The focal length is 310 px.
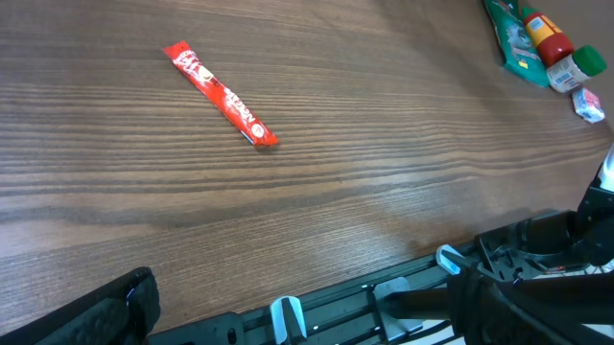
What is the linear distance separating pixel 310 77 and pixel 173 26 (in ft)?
0.573

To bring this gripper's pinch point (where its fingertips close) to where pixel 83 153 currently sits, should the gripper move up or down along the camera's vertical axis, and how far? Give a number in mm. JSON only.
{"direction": "up", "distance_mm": 51}

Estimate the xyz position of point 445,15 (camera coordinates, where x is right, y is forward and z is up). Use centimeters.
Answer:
(28.2, 63.2, 32.3)

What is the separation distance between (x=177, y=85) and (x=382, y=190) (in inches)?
10.40

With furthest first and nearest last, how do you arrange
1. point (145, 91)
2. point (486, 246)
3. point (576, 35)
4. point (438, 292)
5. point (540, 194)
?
point (576, 35), point (540, 194), point (486, 246), point (145, 91), point (438, 292)

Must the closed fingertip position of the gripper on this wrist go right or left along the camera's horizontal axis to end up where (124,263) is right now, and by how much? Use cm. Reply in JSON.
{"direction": "left", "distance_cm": 14.9}

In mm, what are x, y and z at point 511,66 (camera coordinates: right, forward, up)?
(420, 634, 220)

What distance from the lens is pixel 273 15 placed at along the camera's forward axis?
433 mm

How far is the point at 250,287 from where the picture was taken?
0.282 meters

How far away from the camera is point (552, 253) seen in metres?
0.371

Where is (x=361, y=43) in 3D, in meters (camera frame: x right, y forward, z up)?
(0.084, 0.485, 0.203)

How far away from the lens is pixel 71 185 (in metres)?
0.258

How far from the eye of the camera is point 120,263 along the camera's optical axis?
0.822 feet

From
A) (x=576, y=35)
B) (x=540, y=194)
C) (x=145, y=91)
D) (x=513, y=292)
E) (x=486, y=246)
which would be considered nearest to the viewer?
(x=513, y=292)

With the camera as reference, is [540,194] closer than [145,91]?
No

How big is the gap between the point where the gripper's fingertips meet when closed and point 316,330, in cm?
20.5

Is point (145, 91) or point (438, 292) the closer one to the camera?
point (438, 292)

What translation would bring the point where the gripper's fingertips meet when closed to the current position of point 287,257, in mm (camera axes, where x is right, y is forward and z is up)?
(-19, 211, -49)

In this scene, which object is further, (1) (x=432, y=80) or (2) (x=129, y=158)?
(1) (x=432, y=80)

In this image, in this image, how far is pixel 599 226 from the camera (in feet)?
1.030

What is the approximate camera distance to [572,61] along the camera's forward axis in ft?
2.107

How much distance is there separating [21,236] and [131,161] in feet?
0.312

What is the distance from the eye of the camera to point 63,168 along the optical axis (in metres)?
0.261

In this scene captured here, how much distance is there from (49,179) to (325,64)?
33.8cm

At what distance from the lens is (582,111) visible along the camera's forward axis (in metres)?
0.672

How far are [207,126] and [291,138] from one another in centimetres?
9.4

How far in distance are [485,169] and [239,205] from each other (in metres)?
0.388
